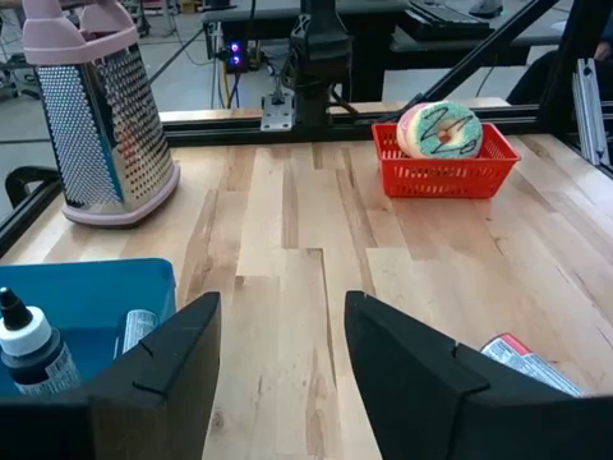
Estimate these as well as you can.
(1) how far do I still have to push forward to be even with the donut at [439, 130]
Solution: 39.2 cm
(2) How far left or right should I steer the arm to line up with the donut at [439, 130]?
Solution: right: 21.0 cm
(3) Still short of the basket at [446, 173] after the jaws advance 90 cm straight ahead? (yes/no)
Solution: no
(4) Which way must you shift to be aligned with the basket at [446, 173]: left or right?
Solution: right
